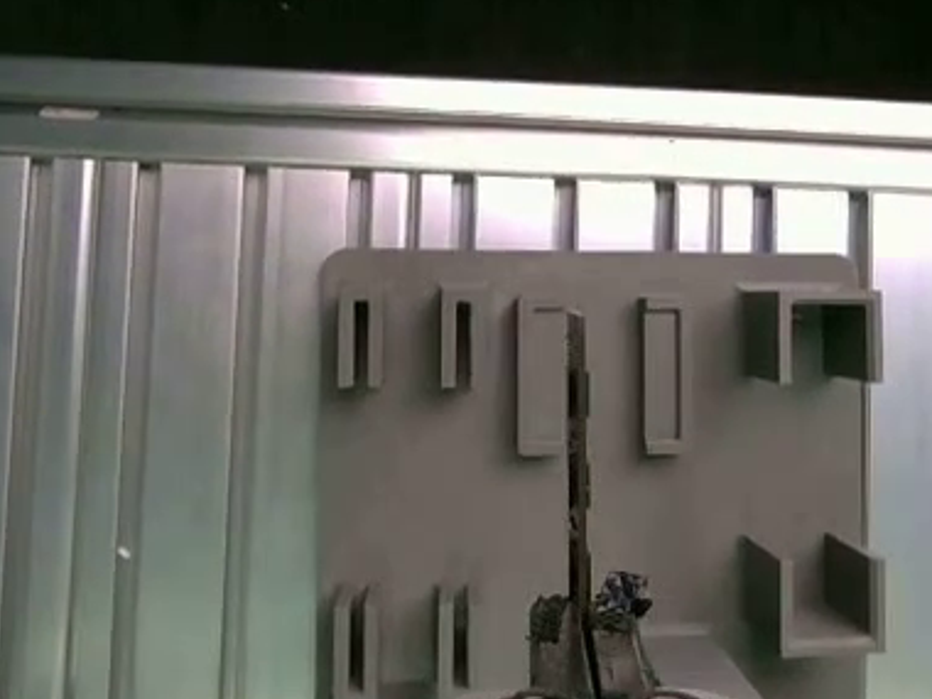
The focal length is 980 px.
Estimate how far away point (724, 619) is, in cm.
36.6
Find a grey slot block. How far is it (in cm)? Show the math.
Location: (813, 604)
Endpoints: (744, 599), (884, 595)
Size in the image = √((884 − 744)² + (599 − 595)²) = 140 px
Actual size ≈ 5.0 cm
Depth = focal length × actual size / size in the image = 980 × 5.0 / 140 = 35.0 cm
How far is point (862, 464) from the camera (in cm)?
37.5
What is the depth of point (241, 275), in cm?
36.4
